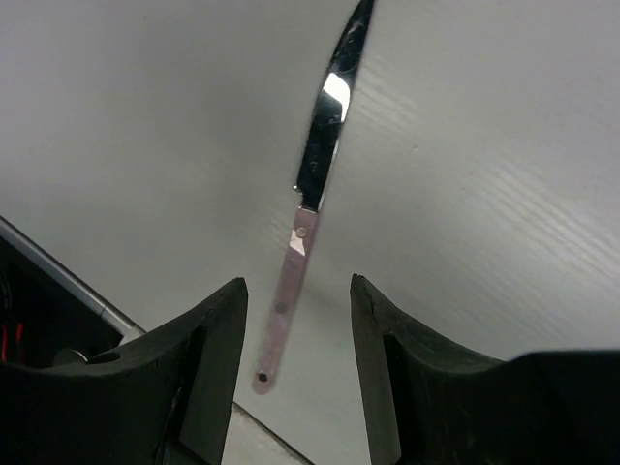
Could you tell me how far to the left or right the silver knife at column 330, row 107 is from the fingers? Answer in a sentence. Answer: Seen from the wrist camera, the silver knife is offset from the fingertips by 1.6cm to the right.
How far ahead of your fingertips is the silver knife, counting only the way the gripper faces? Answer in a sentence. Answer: Moving straight along its axis, the tool tip reaches the level of the silver knife after 10.1cm.
